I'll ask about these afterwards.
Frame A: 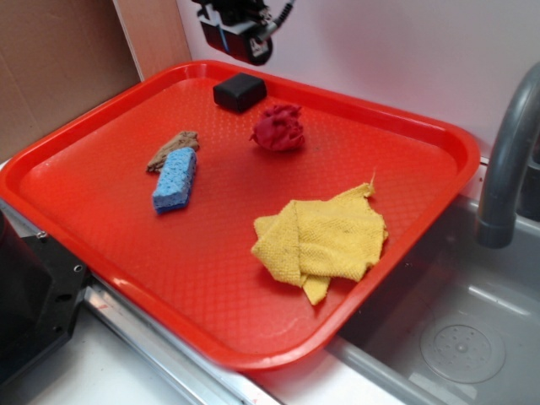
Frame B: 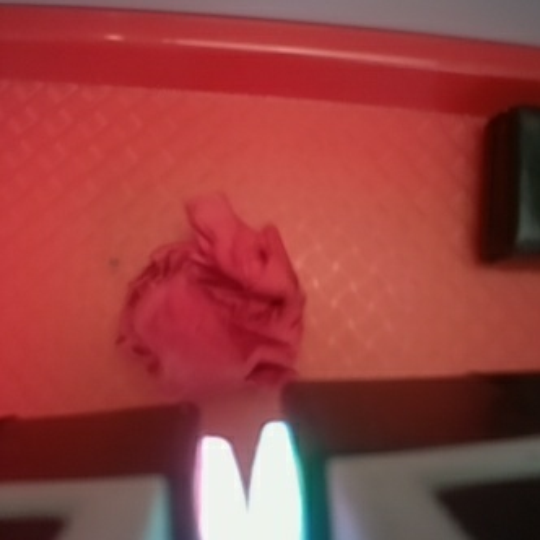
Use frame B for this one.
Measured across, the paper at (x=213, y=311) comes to 5.5 cm.
